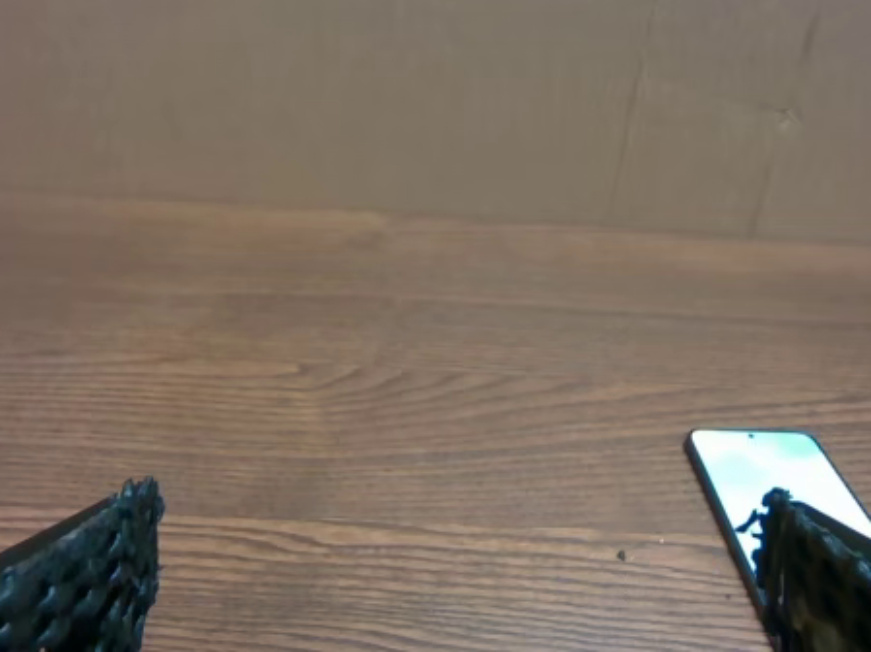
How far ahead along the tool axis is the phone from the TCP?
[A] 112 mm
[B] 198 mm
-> [B]
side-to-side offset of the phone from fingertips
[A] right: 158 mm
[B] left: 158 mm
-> [A]
